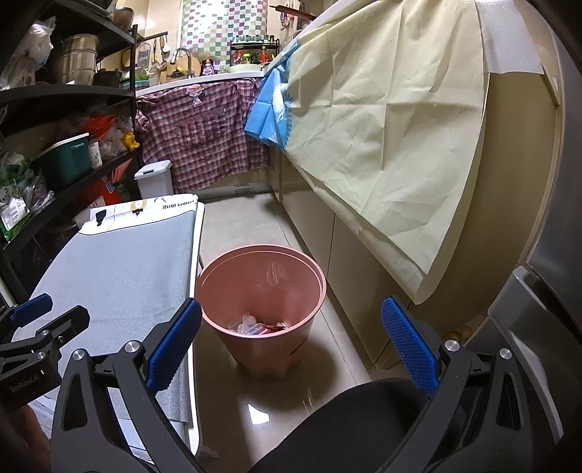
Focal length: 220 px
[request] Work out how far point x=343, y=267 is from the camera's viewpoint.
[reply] approx. 527 mm
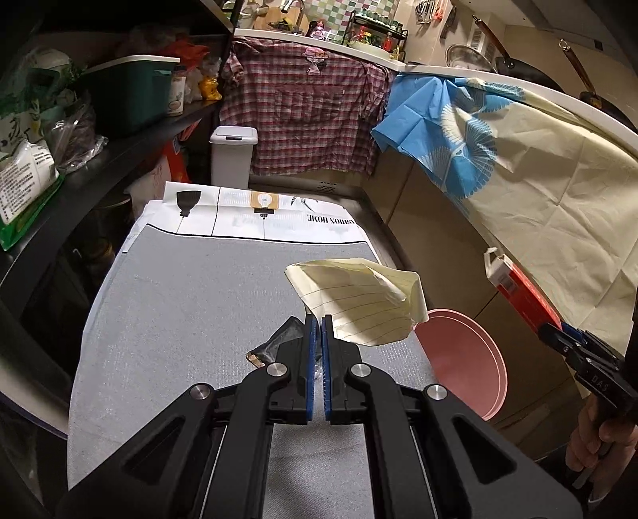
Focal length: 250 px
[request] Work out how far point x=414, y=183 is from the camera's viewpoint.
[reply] approx. 875 mm
